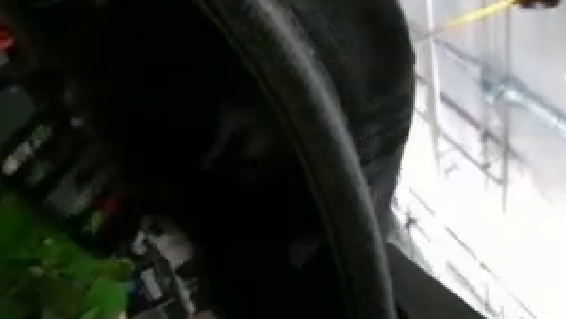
Q: Estimate depth: the surface at <489, 253>. Use meters. No need to be exact.
A: 4.1 m
Q: Which one is closer up, the spot @ <289, 106> or the plant @ <34, 293>?
A: the spot @ <289, 106>
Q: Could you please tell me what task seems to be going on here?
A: A dark, fabric-like item seems to be held or moved close to the camera, but the exact task isn't clear.
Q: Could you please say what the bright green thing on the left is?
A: It looks like the leaves of a plant, though it's too blurry to tell if they are real or artificial.
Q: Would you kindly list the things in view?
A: Black curved fabric-like item, green leafy thing, pale lined surface, thin yellow object, blurry clutter
